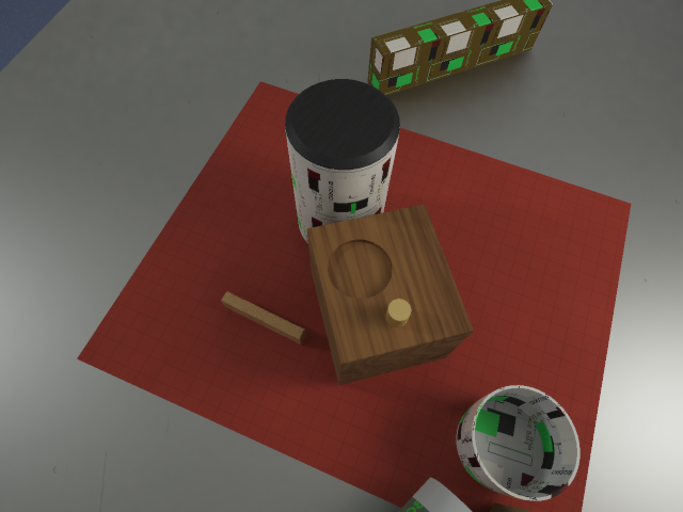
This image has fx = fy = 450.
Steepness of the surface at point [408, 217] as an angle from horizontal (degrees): 0
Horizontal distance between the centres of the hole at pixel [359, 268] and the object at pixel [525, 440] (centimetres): 13.3
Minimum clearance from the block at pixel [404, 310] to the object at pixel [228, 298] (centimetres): 1.4
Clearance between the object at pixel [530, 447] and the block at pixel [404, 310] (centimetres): 3.3
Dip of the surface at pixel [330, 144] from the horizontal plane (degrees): 0
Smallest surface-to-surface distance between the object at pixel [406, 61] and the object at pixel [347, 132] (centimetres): 10.3
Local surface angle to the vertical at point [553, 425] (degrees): 2
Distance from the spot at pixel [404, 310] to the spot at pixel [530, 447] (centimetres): 13.6
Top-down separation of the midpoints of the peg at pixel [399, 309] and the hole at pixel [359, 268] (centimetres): 3.7
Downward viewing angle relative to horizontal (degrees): 65
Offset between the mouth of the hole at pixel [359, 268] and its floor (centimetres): 0.4
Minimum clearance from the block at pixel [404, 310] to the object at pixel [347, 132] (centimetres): 0.5
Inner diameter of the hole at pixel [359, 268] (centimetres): 3.9
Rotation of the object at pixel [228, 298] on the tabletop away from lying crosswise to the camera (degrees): 26
